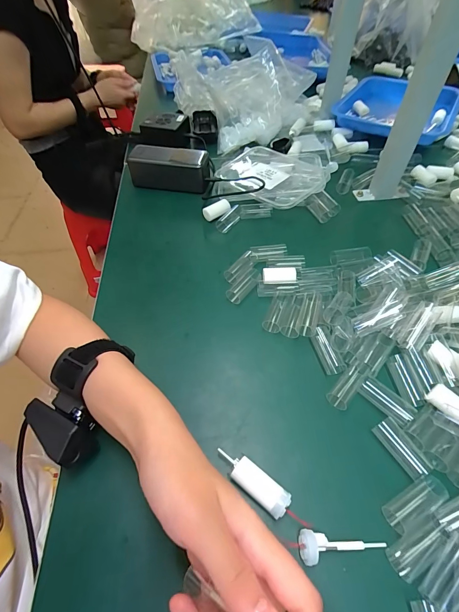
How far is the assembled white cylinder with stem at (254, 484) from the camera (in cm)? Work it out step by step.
Endpoints: (218, 448), (286, 511)
Real size ≈ 7.7 cm
Apparent size = √((286 − 218)² + (511 − 448)²) = 93 px
Focal length ≈ 310 px
Depth = focal length × real size ÷ apparent size = 310 × 7.7 ÷ 93 = 25.7 cm
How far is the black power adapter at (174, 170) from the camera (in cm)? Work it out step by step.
Endpoints: (127, 164), (211, 173)
Real size ≈ 14.3 cm
Apparent size = √((211 − 127)² + (173 − 164)²) = 84 px
Depth = focal length × real size ÷ apparent size = 310 × 14.3 ÷ 84 = 52.8 cm
